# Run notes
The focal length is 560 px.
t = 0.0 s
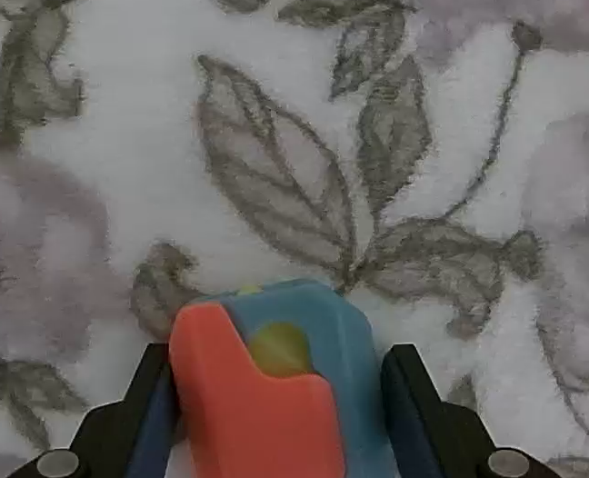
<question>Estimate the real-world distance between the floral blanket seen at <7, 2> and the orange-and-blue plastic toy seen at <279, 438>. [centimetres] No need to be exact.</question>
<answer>12</answer>
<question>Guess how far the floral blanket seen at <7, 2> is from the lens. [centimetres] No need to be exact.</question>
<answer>12</answer>
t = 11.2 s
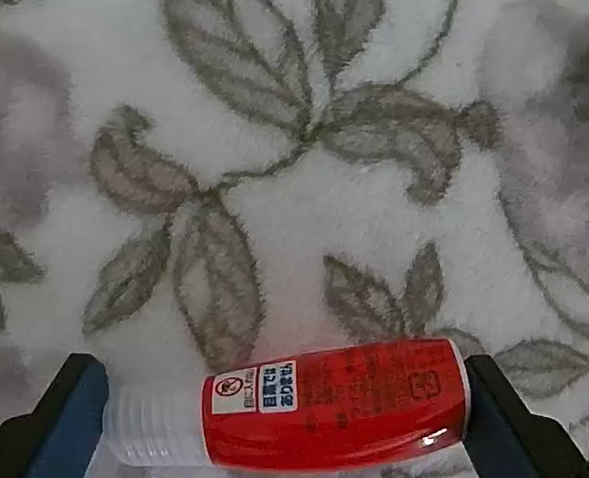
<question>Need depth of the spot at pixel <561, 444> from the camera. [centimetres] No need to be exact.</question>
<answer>8</answer>
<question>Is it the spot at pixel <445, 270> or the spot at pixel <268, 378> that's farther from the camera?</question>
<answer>spot at pixel <445, 270></answer>
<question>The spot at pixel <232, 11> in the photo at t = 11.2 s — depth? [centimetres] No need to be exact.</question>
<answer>12</answer>
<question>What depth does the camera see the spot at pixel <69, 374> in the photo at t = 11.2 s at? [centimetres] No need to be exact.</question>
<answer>10</answer>
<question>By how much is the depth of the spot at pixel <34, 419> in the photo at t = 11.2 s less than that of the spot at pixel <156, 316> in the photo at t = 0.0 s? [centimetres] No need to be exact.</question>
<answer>3</answer>
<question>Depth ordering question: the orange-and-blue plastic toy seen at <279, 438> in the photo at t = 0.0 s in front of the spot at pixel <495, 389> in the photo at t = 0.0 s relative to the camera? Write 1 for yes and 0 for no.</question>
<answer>1</answer>
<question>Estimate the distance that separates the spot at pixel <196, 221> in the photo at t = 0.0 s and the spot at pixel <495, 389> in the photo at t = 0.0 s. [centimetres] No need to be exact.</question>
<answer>8</answer>
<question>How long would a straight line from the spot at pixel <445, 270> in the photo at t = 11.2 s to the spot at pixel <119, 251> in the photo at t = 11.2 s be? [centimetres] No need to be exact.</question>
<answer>8</answer>
